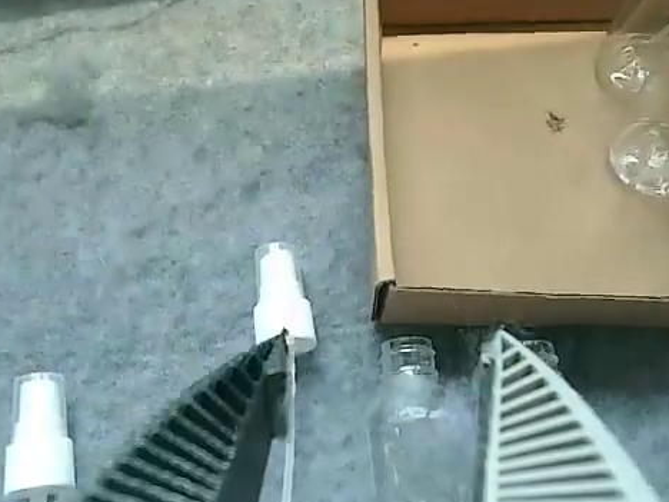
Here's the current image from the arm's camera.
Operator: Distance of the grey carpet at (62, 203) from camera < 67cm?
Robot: Yes
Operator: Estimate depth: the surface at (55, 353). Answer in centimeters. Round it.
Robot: About 25cm
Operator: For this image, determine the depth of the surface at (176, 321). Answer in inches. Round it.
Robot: About 10in
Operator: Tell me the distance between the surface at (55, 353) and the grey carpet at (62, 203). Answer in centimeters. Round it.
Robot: About 7cm
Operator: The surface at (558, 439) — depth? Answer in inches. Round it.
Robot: About 4in
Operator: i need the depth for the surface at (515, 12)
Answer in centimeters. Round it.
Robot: About 30cm
